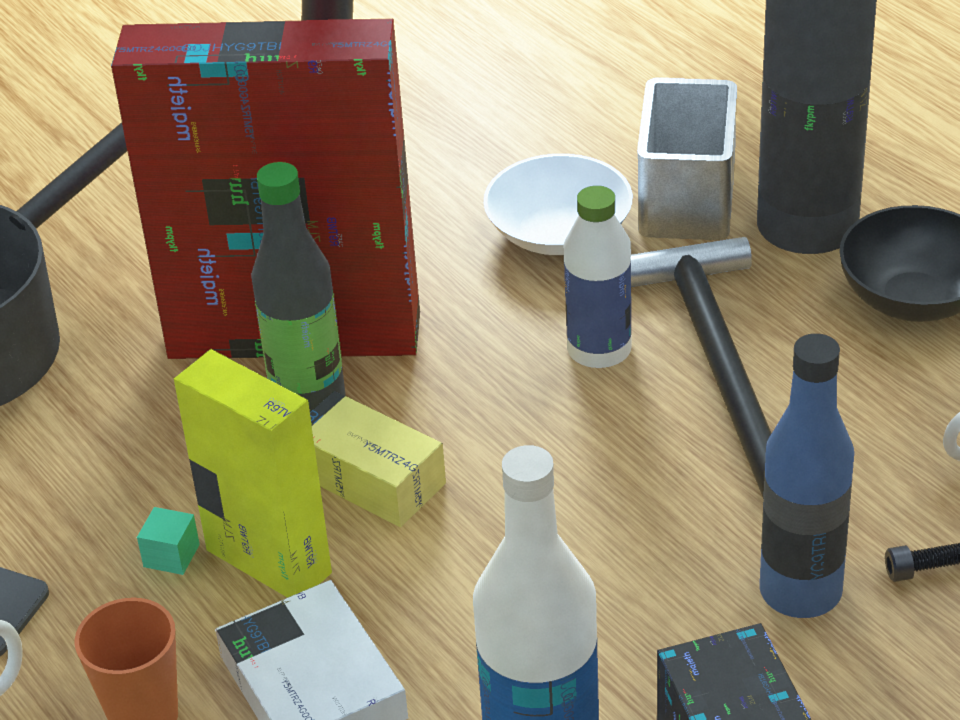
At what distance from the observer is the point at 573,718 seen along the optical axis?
139.6 cm

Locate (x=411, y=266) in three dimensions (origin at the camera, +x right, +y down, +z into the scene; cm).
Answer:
(-5.5, -7.5, 178.8)

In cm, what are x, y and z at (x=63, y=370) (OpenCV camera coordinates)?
(-34.3, 0.9, 183.1)

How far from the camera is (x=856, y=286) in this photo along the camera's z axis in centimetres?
180.0

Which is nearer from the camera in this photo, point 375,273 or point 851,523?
point 851,523

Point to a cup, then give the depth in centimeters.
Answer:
(126, 647), 154.0 centimeters

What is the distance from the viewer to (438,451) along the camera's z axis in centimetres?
168.0

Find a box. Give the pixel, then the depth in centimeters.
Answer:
(310, 662), 154.0 centimeters

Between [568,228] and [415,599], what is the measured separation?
0.442 m

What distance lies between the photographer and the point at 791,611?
1.587m

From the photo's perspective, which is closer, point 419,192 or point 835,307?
point 835,307

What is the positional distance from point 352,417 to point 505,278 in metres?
0.248

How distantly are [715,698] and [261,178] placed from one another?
1.786 feet

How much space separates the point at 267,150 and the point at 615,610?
17.17 inches

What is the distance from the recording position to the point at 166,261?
5.790 ft

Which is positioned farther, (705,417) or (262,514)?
(705,417)

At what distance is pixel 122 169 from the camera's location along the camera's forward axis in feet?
6.681

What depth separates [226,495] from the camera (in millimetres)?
1600

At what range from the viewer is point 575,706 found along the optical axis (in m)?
1.390
